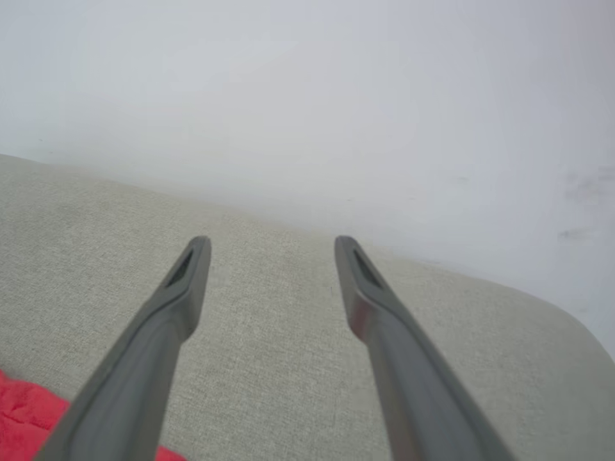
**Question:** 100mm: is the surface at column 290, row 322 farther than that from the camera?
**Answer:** Yes

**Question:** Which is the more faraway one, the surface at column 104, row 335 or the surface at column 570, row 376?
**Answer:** The surface at column 570, row 376

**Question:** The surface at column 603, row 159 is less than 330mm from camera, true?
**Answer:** No

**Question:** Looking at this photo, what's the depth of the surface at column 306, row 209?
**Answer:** 647mm

